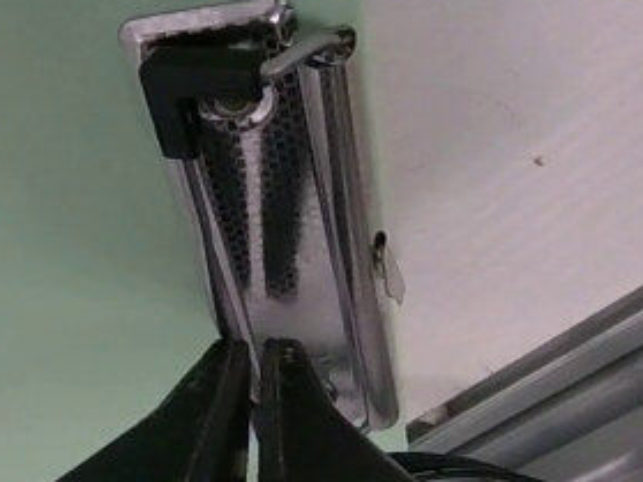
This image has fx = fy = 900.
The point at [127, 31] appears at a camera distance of 0.114 metres.
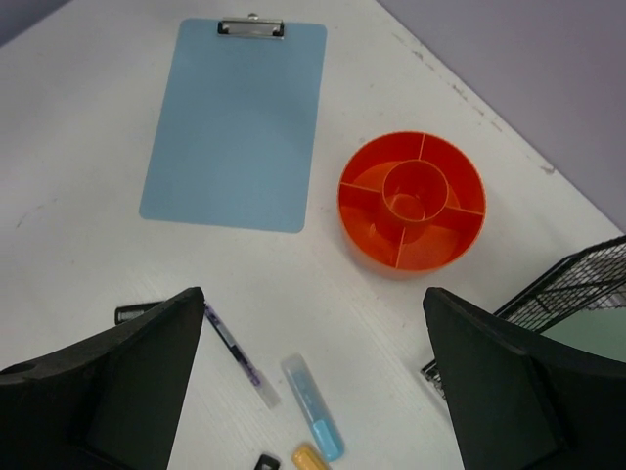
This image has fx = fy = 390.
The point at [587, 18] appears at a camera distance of 0.338 metres.
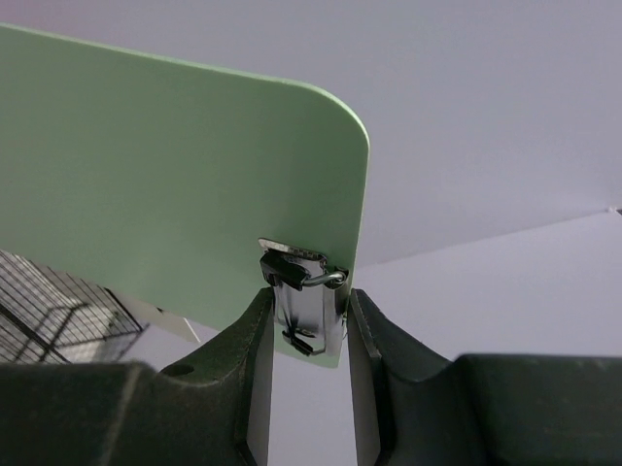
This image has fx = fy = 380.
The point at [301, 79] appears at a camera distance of 0.492 metres.
